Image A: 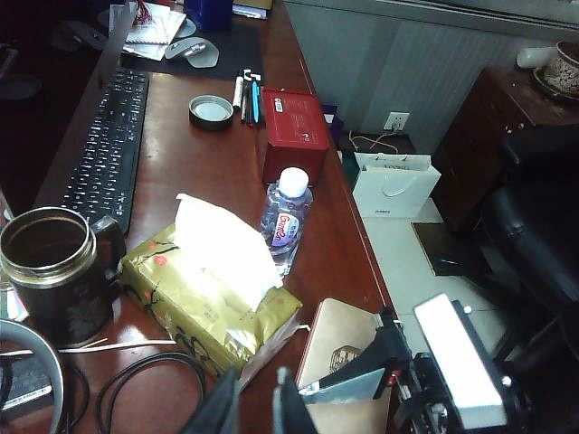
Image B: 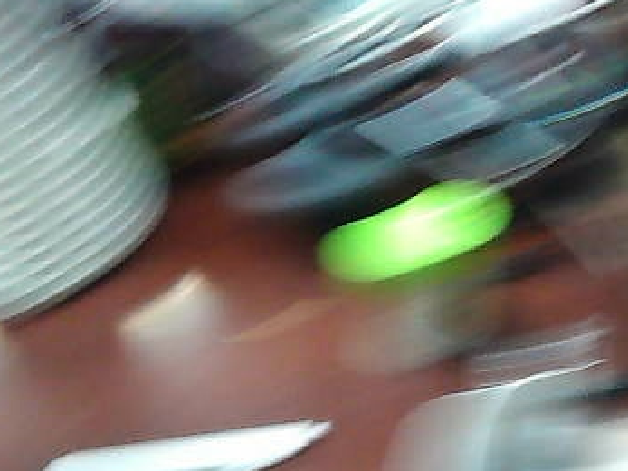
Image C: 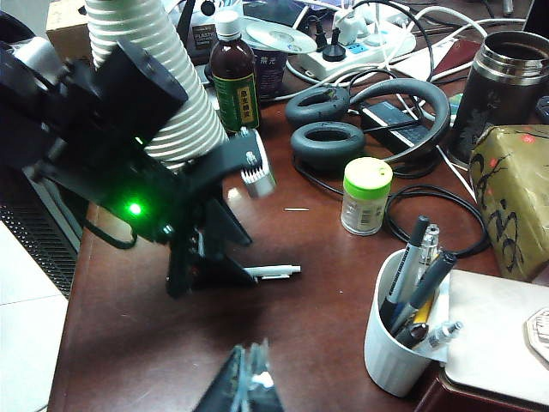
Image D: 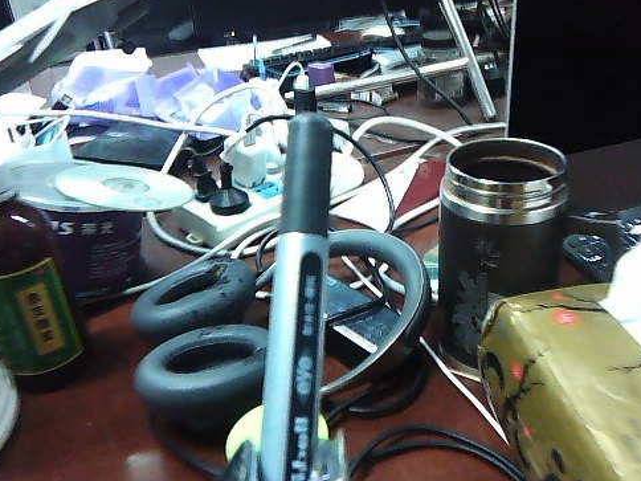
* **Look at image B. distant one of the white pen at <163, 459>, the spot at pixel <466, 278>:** the spot at pixel <466, 278>
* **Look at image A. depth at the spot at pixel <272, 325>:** 0.445 m
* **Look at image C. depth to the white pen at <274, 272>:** 0.421 m
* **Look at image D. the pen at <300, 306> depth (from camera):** 0.099 m
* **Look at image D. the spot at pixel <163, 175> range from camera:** 0.597 m
